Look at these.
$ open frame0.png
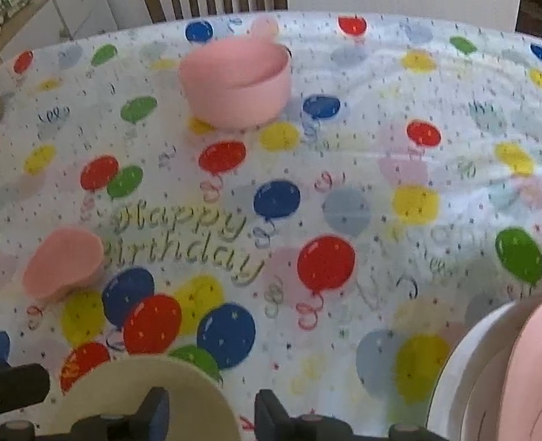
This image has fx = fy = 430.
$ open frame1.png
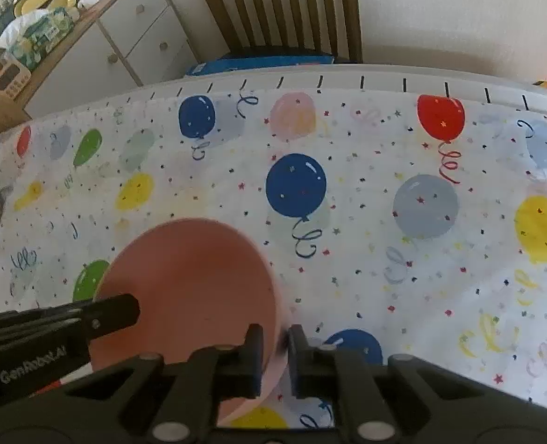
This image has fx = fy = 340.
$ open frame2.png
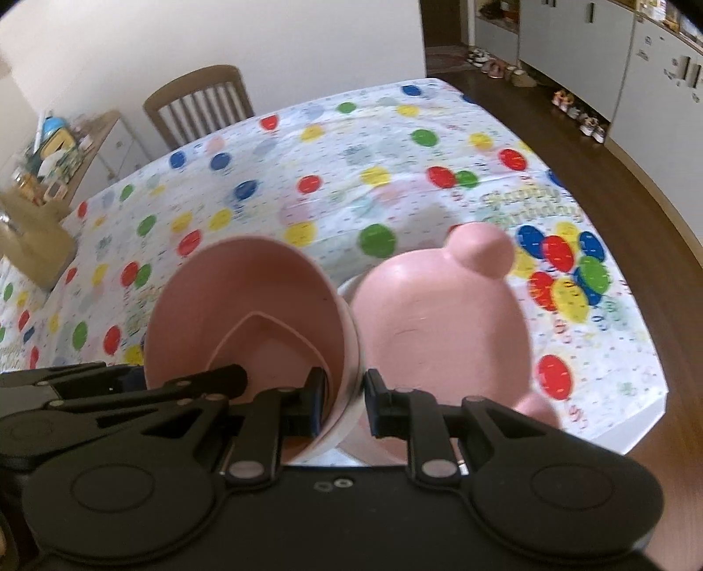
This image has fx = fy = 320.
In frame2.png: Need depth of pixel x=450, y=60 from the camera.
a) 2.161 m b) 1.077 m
a
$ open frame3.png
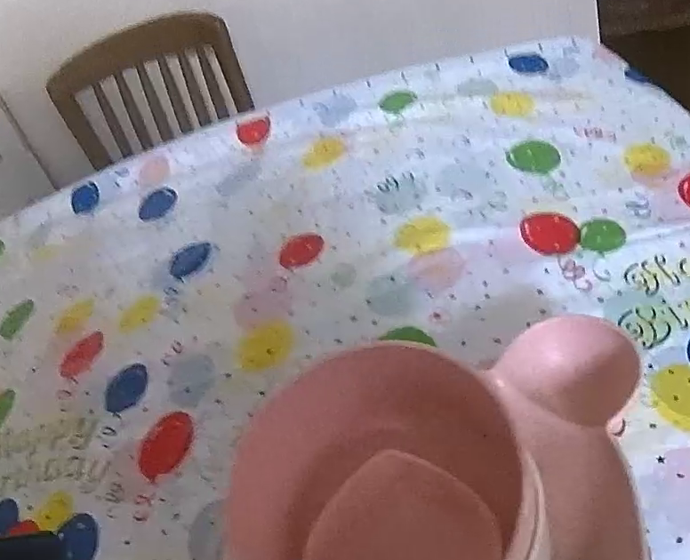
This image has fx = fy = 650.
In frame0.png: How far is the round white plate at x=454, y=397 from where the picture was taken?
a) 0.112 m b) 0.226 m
b
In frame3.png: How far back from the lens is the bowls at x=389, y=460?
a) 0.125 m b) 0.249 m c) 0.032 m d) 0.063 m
b
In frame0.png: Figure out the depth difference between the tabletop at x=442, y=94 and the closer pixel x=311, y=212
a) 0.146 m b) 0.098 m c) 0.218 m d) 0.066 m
b
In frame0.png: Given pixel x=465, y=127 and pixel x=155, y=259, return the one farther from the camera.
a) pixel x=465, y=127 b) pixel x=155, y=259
a
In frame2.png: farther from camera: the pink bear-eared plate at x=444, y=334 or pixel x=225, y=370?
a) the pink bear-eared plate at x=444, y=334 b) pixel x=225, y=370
a
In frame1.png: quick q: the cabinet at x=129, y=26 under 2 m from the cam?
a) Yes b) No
a
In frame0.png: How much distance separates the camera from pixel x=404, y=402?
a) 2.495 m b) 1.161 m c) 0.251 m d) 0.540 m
c
